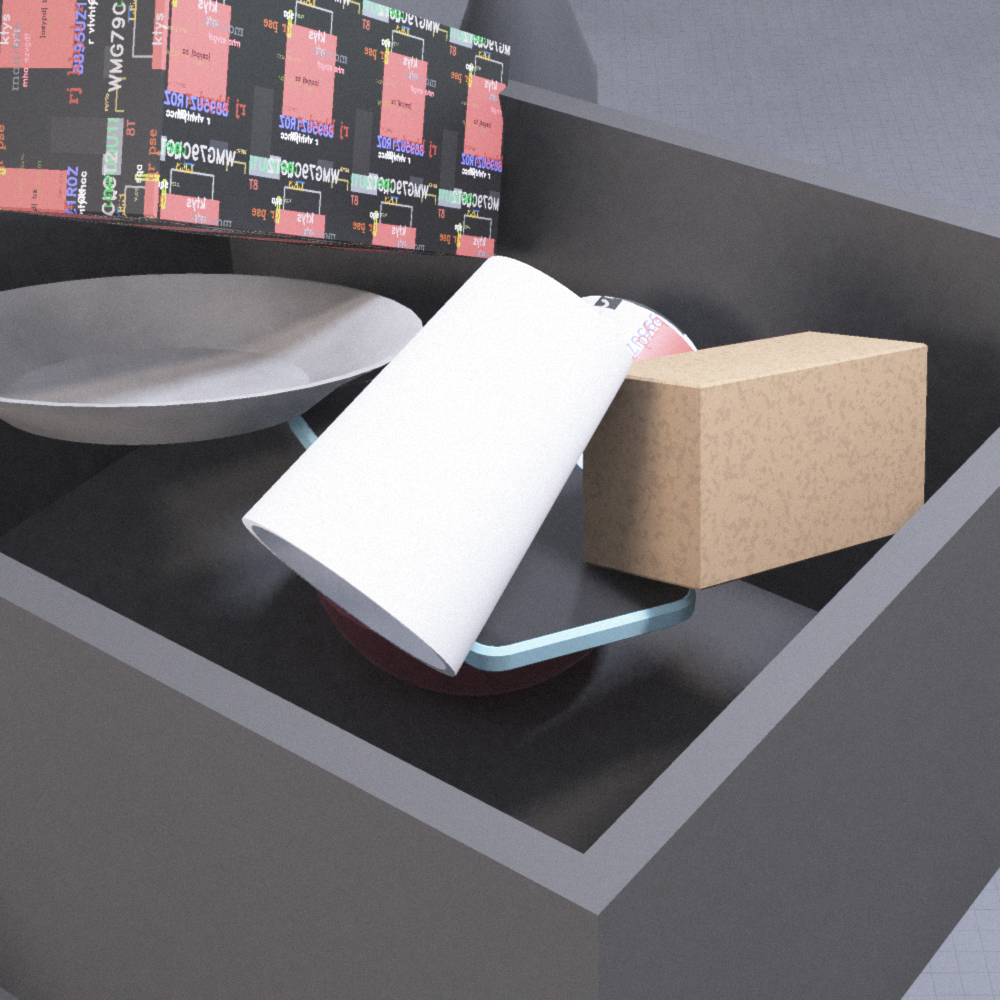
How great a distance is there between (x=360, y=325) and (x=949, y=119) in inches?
19.85

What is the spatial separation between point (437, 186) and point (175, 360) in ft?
0.34

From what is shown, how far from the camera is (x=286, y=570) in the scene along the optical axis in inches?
29.54

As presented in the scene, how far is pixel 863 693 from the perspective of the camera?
18.29 inches

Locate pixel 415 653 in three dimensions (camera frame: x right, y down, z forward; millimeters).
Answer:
(-23, 41, 536)

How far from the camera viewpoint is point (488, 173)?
69.1cm

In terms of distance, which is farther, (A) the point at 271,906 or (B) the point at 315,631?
(B) the point at 315,631

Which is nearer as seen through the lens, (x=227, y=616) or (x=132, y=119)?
(x=132, y=119)

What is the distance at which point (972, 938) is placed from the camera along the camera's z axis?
1.959 ft

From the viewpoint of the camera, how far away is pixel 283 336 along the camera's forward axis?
67.0cm

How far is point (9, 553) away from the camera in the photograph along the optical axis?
30.12 inches

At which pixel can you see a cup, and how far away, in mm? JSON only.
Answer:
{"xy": [448, 462], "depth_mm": 493}

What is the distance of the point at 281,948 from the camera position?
1.549 ft

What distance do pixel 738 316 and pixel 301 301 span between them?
149 mm

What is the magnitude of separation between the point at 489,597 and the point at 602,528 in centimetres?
6.1

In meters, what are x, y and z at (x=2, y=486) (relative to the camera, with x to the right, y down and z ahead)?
(-0.191, -0.005, 0.766)

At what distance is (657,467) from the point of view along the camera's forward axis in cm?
53.5

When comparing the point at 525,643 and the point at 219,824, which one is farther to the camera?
the point at 525,643
